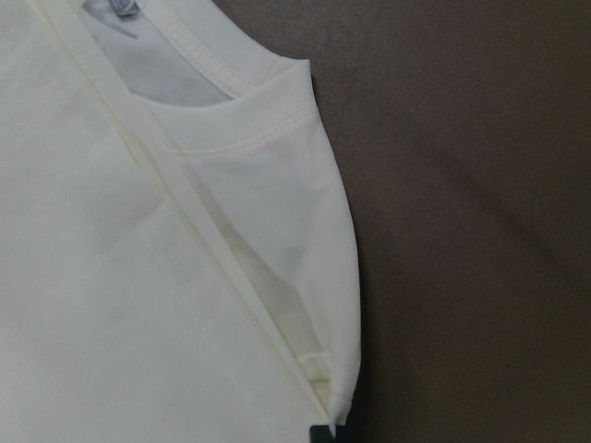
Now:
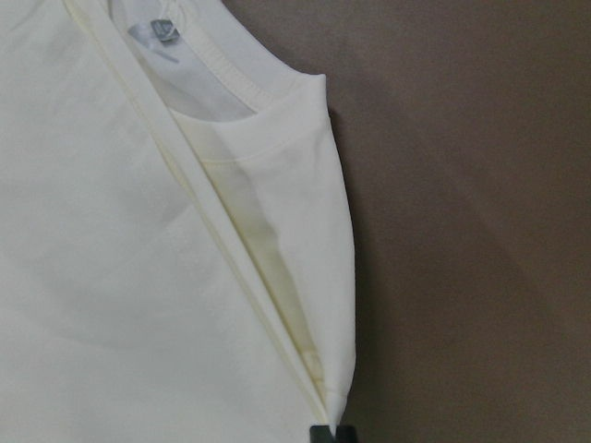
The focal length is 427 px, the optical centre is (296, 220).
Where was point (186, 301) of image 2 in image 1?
[175, 342]
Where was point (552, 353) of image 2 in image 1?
out of view
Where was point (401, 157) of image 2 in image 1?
[436, 177]
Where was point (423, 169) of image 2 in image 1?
[462, 191]
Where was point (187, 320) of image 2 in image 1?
[176, 366]
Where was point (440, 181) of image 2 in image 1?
[482, 206]
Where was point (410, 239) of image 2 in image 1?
[447, 274]
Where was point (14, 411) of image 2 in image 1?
out of view
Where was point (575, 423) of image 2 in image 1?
out of view
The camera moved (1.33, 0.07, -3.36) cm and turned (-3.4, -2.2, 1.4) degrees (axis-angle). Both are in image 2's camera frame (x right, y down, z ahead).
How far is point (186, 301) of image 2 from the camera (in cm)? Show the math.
In image 1: (175, 342)
Lens distortion: small
Corrected for the turn = (175, 342) rotated by (3.4, 2.2, -1.4) degrees = (197, 317)
Shift in y = 317 - 301 = 16 px
Pixels from centre = 317 - 220 = 97 px
Depth = (focal length * move down - pixels from centre * move ahead) / shift = (427 * 0.07 - 97 * (-3.36)) / 16 = (29.89 - (-325.92)) / 16 = 355.81 / 16 = 22.2 cm
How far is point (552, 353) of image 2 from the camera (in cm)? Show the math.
In image 1: out of view, so can't triangulate
Depth ~ 18.9 cm
